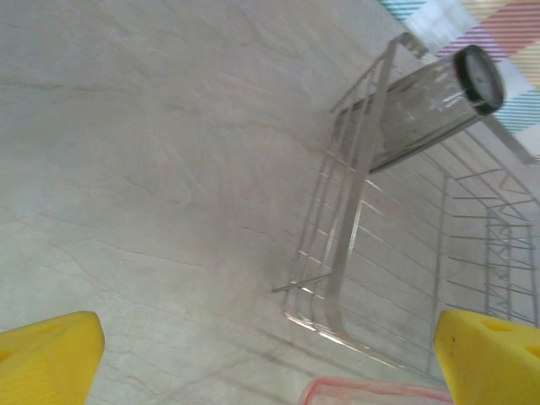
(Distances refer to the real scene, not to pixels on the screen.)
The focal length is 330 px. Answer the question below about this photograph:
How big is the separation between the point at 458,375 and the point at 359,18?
0.537 metres

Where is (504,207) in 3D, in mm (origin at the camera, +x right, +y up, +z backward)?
(433, -6, -591)

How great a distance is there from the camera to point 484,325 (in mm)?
78

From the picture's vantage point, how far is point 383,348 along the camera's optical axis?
359 mm

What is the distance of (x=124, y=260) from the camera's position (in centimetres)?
24.9

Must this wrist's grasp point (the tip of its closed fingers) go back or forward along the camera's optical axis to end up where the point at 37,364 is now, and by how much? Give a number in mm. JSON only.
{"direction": "back", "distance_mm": 25}

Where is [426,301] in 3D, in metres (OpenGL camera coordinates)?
(0.203, -0.124, -0.415)

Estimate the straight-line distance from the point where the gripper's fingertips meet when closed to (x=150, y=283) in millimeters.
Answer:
186

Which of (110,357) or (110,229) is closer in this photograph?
(110,357)

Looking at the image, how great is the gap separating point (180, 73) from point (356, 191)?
0.201 m

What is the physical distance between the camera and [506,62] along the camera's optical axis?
1.889 feet

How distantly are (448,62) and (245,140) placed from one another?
19.0cm

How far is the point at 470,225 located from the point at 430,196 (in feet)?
0.328

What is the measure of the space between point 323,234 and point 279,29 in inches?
10.05

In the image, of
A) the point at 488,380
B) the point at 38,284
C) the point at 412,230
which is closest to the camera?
the point at 488,380

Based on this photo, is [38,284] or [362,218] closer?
[38,284]

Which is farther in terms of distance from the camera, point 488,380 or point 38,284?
point 38,284

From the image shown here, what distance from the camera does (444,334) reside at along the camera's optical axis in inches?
3.53

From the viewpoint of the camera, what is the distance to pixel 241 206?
313 mm

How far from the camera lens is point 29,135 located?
0.778 feet

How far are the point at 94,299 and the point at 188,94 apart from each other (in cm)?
19.6

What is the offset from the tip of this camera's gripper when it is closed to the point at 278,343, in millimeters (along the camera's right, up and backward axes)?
(11, -90, -203)

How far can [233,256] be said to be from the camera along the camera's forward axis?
0.969 ft

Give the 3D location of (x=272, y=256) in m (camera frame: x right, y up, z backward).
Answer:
(0.007, -0.050, -0.316)

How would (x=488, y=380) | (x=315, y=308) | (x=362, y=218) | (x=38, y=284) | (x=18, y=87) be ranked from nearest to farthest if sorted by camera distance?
(x=488, y=380)
(x=38, y=284)
(x=18, y=87)
(x=315, y=308)
(x=362, y=218)

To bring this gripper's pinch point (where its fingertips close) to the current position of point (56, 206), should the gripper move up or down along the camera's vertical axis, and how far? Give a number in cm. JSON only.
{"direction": "up", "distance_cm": 3.3}

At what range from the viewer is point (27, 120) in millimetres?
239
